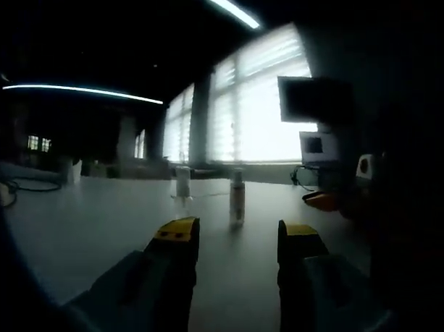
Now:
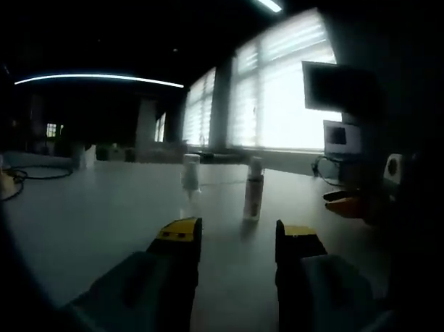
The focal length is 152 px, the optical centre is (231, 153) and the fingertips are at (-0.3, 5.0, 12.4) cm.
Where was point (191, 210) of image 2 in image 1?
[185, 215]
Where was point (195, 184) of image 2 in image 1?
[188, 192]
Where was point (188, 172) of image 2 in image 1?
[181, 180]
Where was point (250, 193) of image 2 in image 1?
[235, 199]
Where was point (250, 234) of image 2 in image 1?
[238, 236]
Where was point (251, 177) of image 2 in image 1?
[234, 185]
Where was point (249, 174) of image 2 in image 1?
[232, 183]
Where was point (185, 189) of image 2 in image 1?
[179, 196]
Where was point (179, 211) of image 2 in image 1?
[174, 216]
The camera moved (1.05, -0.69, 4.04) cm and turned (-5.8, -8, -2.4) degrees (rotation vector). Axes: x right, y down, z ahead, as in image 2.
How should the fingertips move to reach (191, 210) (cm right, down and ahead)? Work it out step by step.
Match in image 1: (185, 215)
Lens distortion: too large to triangulate
Estimated depth ≈ 20.2 cm
Right of the camera ≈ -5.7 cm
Down from the camera ≈ 8.1 cm
From the fingertips = (right, down, depth) - fingertips = (-5.7, 8.1, 20.2) - (-0.3, 5.0, 12.4) = (-5.4, 3.1, 7.8) cm
Between the fingers? no
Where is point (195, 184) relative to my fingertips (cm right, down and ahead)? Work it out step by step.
Match in image 1: (188, 192)
Lens distortion: too large to triangulate
Estimated depth ≈ 21.1 cm
Right of the camera = (x - centre x) * depth / focal length = (195 - 231) * 21.1 / 152 = -5.0 cm
Down from the camera = (y - centre y) * depth / focal length = (184 - 153) * 21.1 / 152 = 4.3 cm
From the fingertips = (right, down, depth) - fingertips = (-5.0, 4.3, 21.1) - (-0.3, 5.0, 12.4) = (-4.7, -0.7, 8.7) cm
Between the fingers? no
